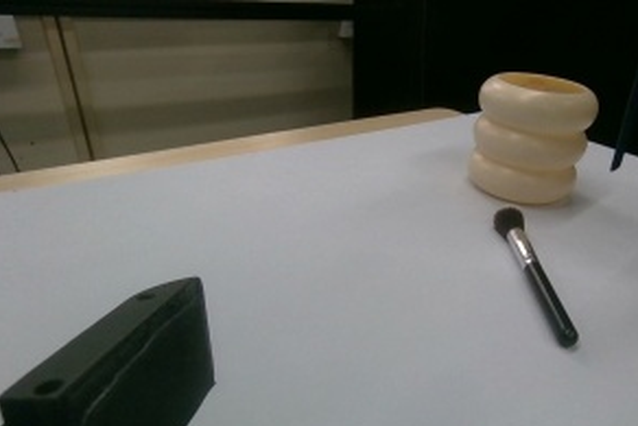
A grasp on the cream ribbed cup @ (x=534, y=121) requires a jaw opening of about 3.9 inches.
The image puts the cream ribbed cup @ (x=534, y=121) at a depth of 15.3 inches.
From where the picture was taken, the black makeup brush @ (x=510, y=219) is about 14.6 inches away.
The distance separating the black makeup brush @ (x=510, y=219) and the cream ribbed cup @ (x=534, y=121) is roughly 3.5 inches.
